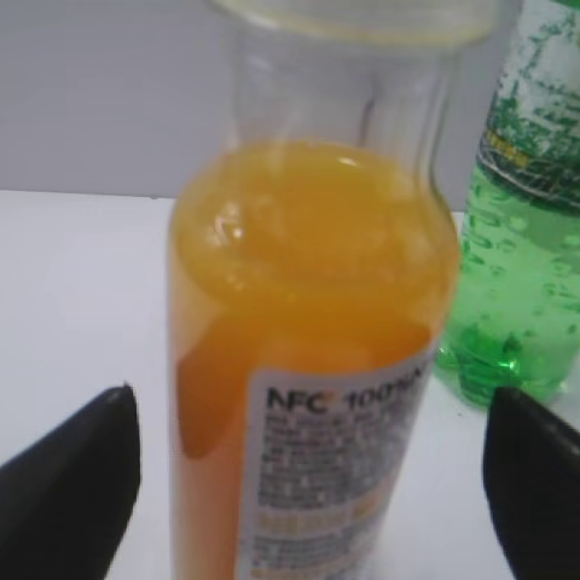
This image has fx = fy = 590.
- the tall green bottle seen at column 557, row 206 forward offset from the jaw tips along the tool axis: 9.4 cm
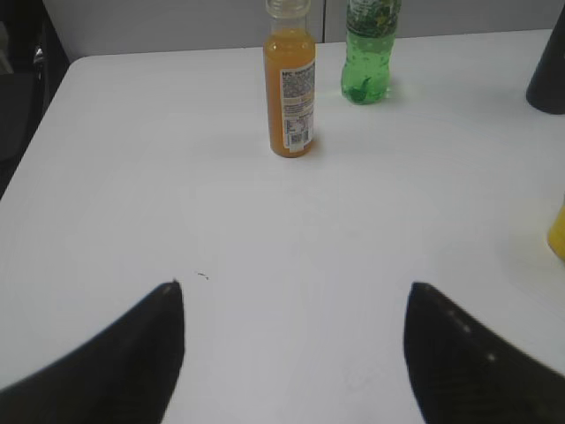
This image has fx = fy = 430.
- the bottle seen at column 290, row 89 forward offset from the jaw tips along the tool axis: 34.4 cm
